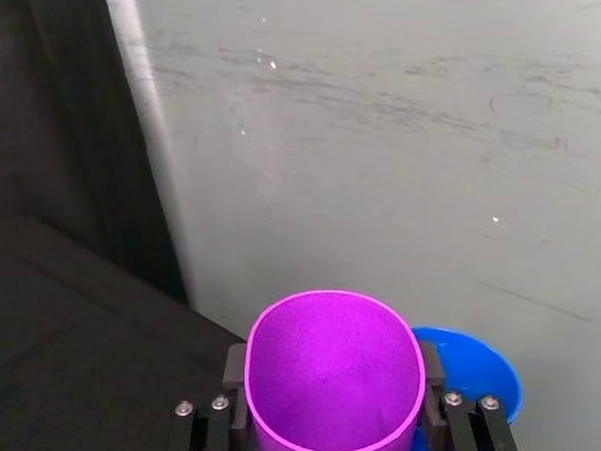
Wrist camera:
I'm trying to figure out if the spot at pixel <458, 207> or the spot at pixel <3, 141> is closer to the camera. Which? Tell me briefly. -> I'd say the spot at pixel <458, 207>.
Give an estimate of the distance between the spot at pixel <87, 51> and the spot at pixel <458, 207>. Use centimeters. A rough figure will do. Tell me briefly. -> Just about 60 centimeters.
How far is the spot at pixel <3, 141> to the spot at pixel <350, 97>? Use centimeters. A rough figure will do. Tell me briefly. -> Roughly 51 centimeters in a straight line.
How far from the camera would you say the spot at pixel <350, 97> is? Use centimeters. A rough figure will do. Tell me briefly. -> Looks like 62 centimeters.
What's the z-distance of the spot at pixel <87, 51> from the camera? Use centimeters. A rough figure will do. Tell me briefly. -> Roughly 78 centimeters from the viewpoint.
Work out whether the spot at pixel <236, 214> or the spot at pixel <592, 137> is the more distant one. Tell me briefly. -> The spot at pixel <236, 214>.
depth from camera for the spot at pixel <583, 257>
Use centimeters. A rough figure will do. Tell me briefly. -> Somewhere near 51 centimeters.
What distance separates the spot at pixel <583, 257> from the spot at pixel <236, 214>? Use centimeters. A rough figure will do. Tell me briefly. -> Straight line: 56 centimeters.
